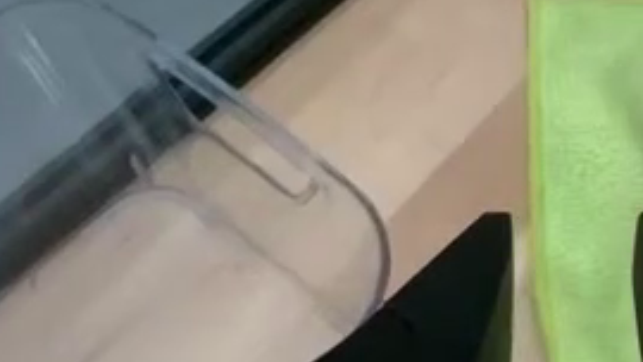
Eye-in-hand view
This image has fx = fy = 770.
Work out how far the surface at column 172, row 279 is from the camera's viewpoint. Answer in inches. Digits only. 13.1
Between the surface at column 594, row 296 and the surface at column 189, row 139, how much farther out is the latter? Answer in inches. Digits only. 2.9
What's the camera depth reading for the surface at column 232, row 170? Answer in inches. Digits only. 14.0
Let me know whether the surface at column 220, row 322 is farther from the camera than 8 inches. yes
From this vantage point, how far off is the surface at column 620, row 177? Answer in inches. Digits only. 12.4
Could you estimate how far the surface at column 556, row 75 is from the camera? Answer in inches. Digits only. 13.6
